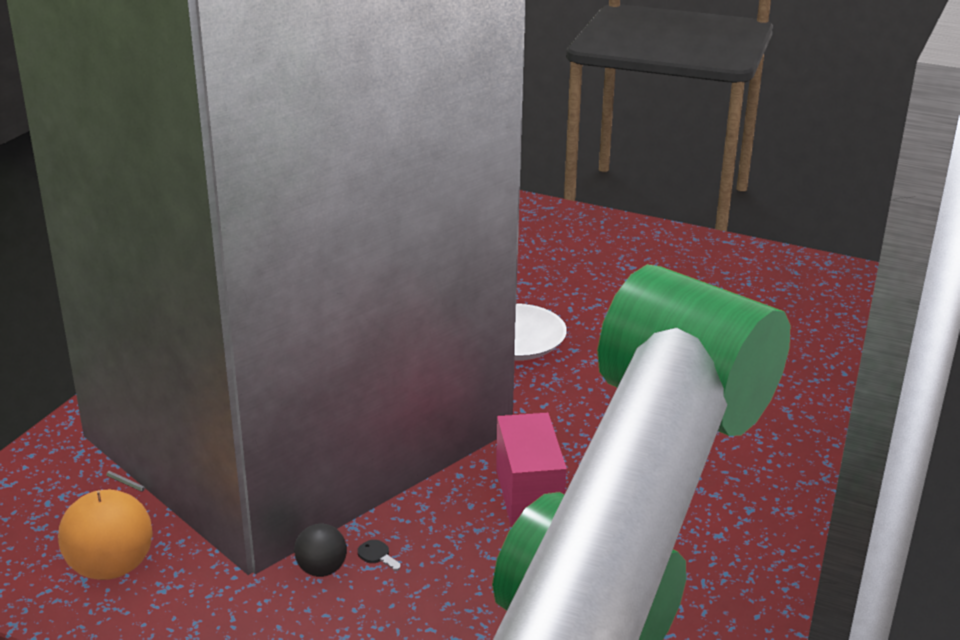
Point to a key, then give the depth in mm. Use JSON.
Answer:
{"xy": [376, 554], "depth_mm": 1110}

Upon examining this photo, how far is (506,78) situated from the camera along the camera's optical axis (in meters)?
1.079

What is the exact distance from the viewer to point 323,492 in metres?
1.113

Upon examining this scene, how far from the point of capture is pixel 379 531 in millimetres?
1142

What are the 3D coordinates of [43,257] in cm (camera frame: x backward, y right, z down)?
(-307.3, -104.1, -14.9)

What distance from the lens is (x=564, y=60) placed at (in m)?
4.345

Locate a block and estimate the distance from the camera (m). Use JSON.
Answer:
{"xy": [528, 461], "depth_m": 1.132}

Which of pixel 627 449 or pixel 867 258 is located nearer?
pixel 627 449

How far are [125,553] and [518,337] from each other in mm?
527

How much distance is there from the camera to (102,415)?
1.205 m

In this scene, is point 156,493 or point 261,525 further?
point 156,493

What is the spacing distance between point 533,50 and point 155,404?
350.2 cm

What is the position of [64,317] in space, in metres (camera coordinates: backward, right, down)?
(-1.189, -0.384, -0.002)

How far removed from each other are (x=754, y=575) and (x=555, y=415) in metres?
0.285

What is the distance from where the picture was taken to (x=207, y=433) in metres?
1.051

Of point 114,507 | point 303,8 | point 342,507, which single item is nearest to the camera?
point 303,8

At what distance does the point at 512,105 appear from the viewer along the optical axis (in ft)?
3.599

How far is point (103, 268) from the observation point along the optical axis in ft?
3.568

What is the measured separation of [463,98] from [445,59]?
0.042 meters
